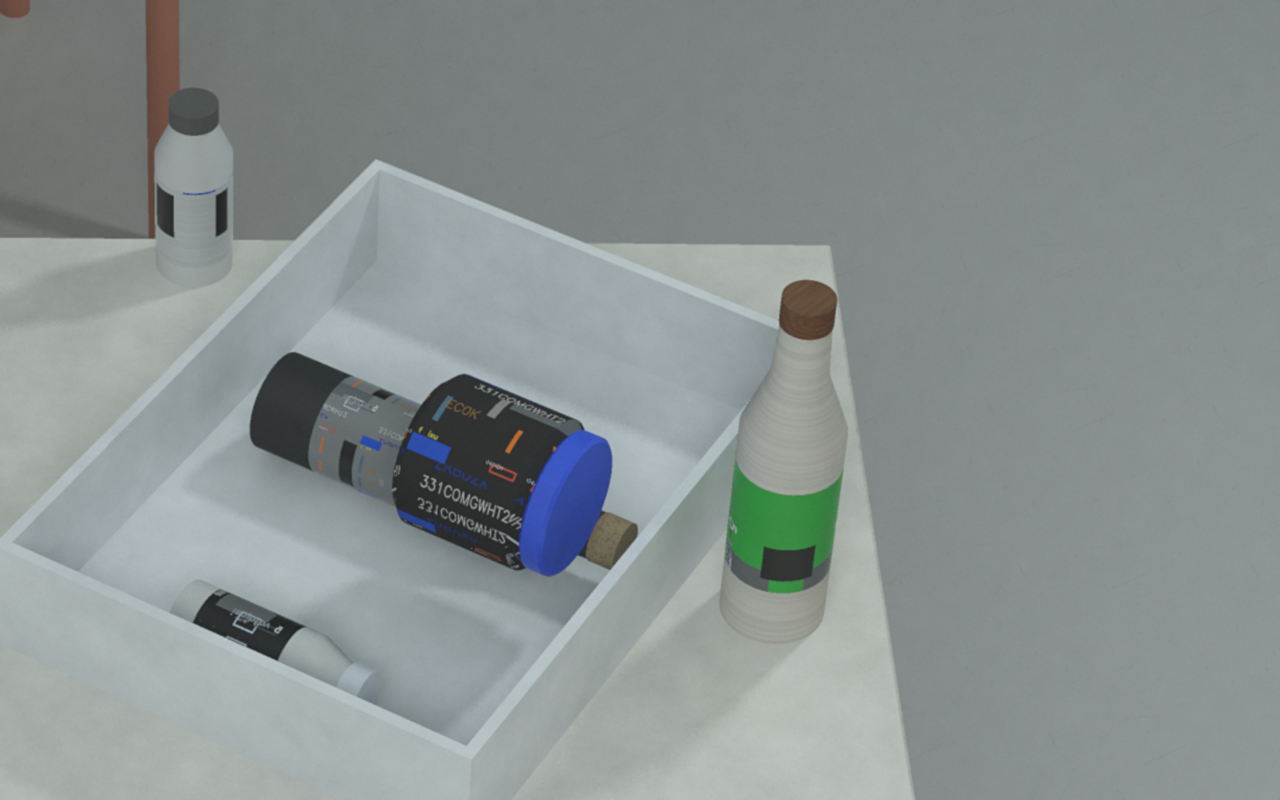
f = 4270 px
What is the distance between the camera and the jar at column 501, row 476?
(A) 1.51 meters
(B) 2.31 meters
(B)
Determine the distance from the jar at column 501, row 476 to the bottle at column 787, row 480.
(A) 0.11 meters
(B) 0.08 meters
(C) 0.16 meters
(C)
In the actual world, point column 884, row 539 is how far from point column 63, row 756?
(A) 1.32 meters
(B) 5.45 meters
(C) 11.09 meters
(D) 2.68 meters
(A)
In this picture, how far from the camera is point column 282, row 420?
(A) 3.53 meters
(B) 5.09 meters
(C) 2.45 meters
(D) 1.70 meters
(C)
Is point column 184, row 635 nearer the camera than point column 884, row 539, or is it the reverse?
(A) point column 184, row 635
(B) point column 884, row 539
(A)
